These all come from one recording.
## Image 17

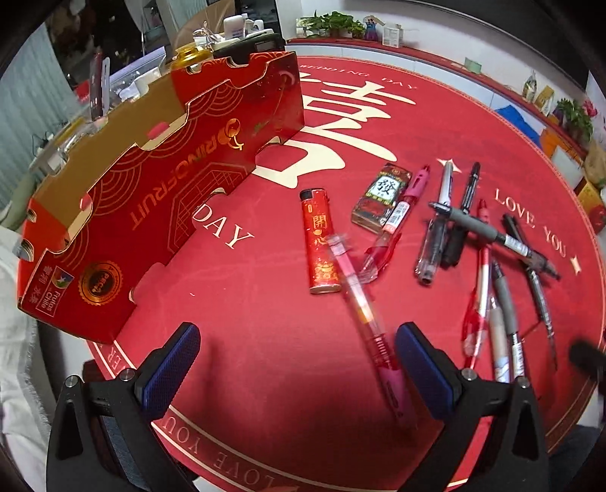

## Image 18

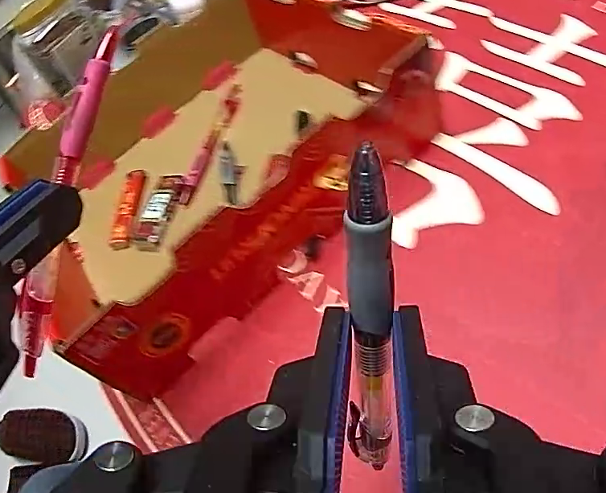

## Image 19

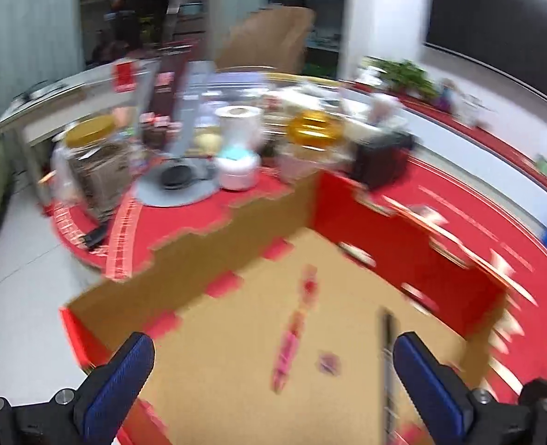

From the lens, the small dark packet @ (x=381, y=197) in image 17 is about 5.3in away.
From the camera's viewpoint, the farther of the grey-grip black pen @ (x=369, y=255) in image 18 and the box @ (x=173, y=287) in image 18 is the box.
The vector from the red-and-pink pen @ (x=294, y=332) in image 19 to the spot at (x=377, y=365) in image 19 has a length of 3.2in.
